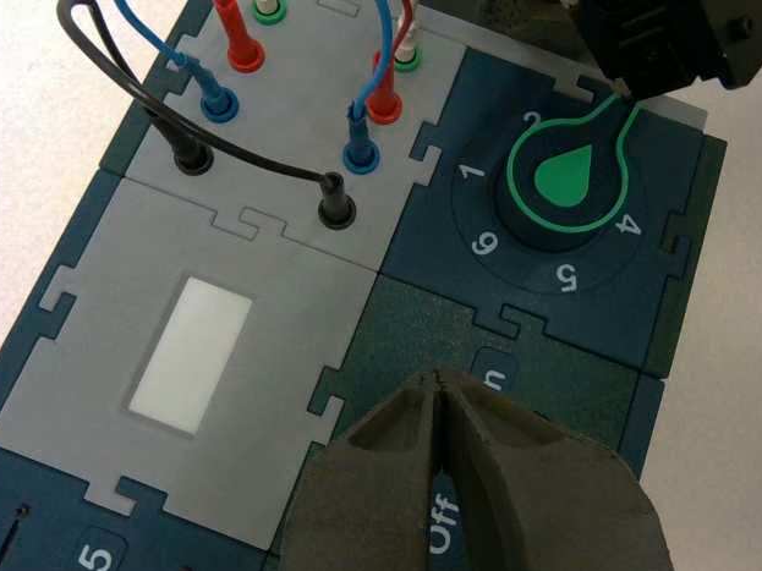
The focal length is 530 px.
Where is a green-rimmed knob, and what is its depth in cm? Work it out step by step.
Pixel: (564, 186)
Edges: (554, 250), (571, 119)
Size in the image = √((571 − 554)² + (250 − 119)²) = 132 px
Physical size ≈ 4.6 cm
Distance = focal length × physical size / size in the image = 530 × 4.6 / 132 = 18.5 cm
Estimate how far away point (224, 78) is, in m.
0.200
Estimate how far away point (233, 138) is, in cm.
19.6
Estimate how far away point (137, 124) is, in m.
0.195
